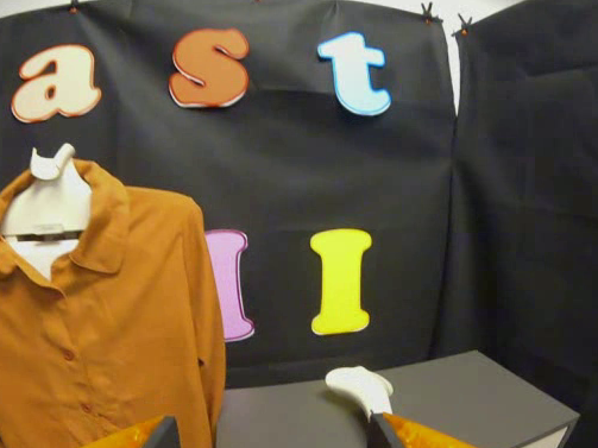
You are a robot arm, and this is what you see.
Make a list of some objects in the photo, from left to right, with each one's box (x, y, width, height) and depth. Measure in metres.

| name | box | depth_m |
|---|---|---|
| yellow letter | [11, 44, 90, 80] | 0.760 |
| pink letter | [206, 229, 48, 113] | 0.917 |
| yellow letter | [310, 228, 62, 107] | 0.984 |
| white garment steamer head | [325, 366, 69, 51] | 0.538 |

